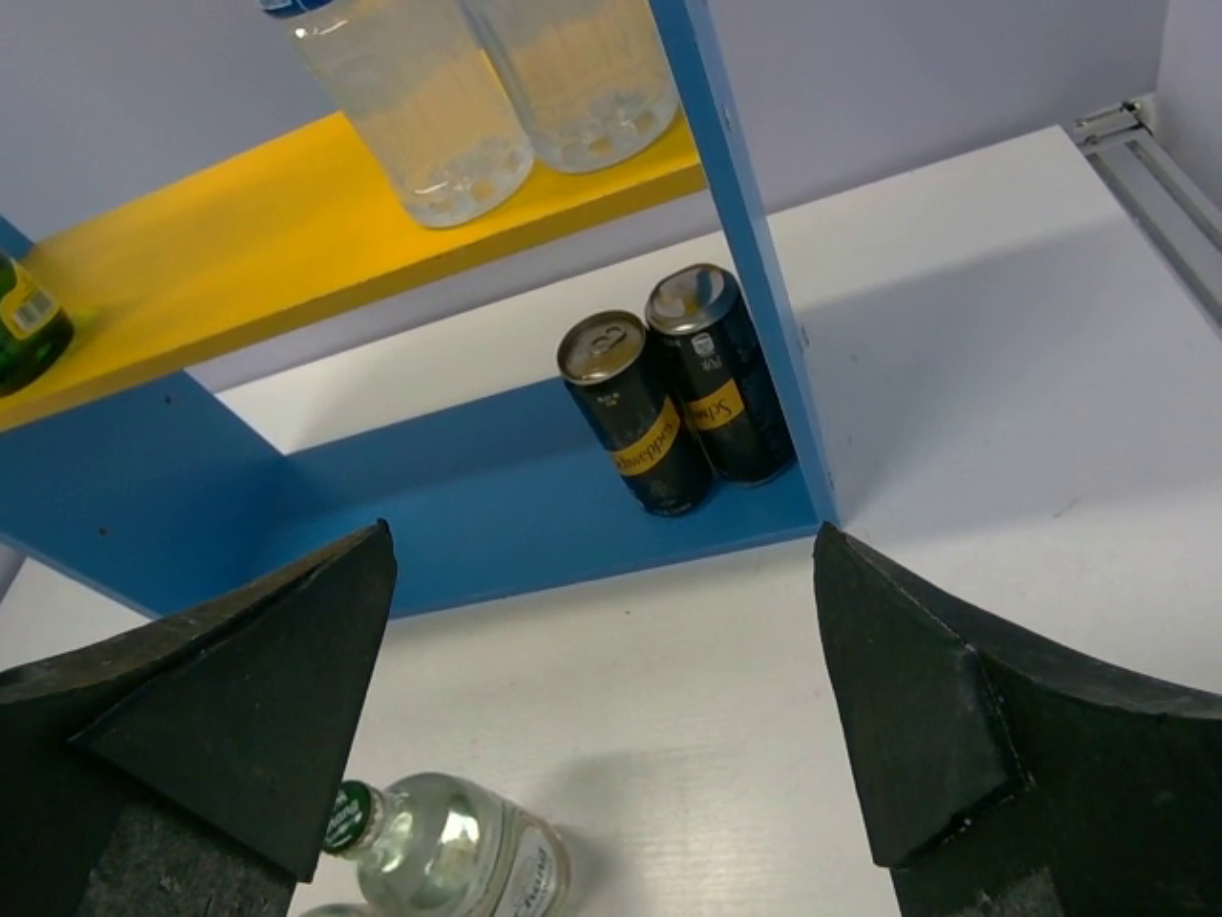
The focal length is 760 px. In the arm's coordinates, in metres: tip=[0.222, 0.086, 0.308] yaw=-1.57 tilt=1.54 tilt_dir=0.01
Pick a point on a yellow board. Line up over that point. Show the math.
Yellow board: pixel (287, 237)
Spot straight below the gripper: (846, 845)
Offset right in the picture ~ -0.195 m
Offset up in the picture ~ 0.242 m
Picture right, in the arm's axes = (cos(yaw), sin(yaw)) = (cos(-1.57), sin(-1.57)) = (0.001, -1.000)
Picture up, in the arm's axes = (-sin(yaw), cos(yaw)) = (1.000, 0.001)
Move = offset right * picture right + offset up * picture up = -0.195 * (0.001, -1.000) + 0.242 * (1.000, 0.001) = (0.242, 0.195) m
Goal = tip + move = (0.222, 0.086) + (0.242, 0.195) = (0.464, 0.281) m
Distance to move = sqrt(0.242**2 + 0.195**2) = 0.311 m
Lined up before the move (within 0.02 m)? 0.311 >= 0.02, so no
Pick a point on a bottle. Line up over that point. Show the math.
Bottle: pixel (401, 65)
Spot straight below the gripper: (846, 845)
Offset right in the picture ~ -0.072 m
Offset up in the picture ~ 0.202 m
Picture right, in the arm's axes = (cos(yaw), sin(yaw)) = (cos(-1.57), sin(-1.57)) = (0.001, -1.000)
Picture up, in the arm's axes = (-sin(yaw), cos(yaw)) = (1.000, 0.001)
Move = offset right * picture right + offset up * picture up = -0.072 * (0.001, -1.000) + 0.202 * (1.000, 0.001) = (0.202, 0.072) m
Goal = tip + move = (0.222, 0.086) + (0.202, 0.072) = (0.424, 0.158) m
Distance to move = sqrt(0.202**2 + 0.072**2) = 0.214 m
Lined up before the move (within 0.02 m)? 0.214 >= 0.02, so no
